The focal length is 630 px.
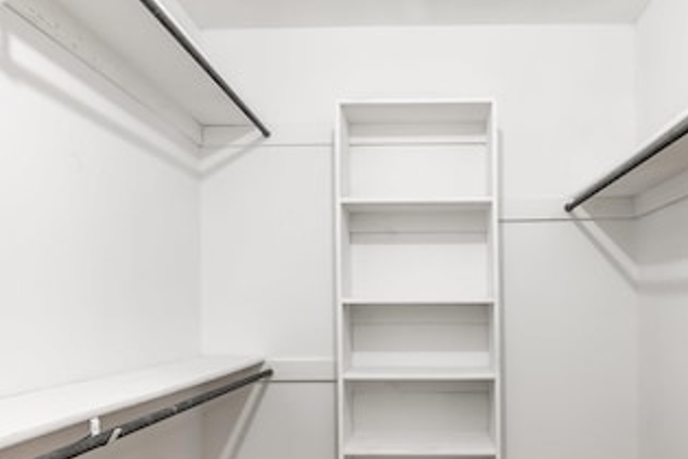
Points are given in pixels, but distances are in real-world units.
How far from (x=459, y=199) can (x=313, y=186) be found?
0.68 m

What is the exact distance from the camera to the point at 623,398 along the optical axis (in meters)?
2.51

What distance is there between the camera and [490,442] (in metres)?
2.40

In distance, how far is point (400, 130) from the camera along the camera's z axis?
2.76 m

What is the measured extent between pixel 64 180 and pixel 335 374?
1.33m

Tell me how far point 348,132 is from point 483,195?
25.2 inches

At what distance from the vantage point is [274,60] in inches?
114

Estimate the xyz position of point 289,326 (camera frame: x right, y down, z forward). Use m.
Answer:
(-0.23, 0.43, 2.74)

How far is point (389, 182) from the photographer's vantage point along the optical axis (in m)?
2.77

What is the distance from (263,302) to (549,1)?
1.70m

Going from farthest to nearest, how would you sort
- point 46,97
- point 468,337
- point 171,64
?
1. point 468,337
2. point 171,64
3. point 46,97

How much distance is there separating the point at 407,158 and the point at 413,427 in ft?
3.79

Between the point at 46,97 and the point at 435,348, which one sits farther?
the point at 435,348

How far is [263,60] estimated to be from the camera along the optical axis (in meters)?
2.90

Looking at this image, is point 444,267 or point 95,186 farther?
point 444,267

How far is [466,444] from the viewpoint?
7.87ft

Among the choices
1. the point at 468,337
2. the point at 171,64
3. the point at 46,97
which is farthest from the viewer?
the point at 468,337

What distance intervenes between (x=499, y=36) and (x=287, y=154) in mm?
1041

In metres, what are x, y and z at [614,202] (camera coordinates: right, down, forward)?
(1.16, -0.12, 2.61)

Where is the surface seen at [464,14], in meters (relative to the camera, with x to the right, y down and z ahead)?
(0.51, -0.87, 2.68)

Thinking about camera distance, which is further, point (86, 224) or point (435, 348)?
point (435, 348)

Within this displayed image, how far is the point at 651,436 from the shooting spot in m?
2.33

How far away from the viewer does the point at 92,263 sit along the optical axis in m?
1.91
